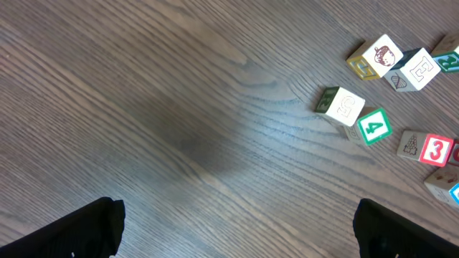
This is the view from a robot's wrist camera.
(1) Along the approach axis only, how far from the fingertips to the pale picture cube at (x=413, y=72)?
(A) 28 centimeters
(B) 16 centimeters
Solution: B
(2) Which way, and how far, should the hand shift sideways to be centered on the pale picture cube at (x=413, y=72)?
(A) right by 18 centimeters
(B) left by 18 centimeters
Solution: A
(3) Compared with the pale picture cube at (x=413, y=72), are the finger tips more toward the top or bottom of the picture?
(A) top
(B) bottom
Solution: B
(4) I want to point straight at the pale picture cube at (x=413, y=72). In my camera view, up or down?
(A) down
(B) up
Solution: B
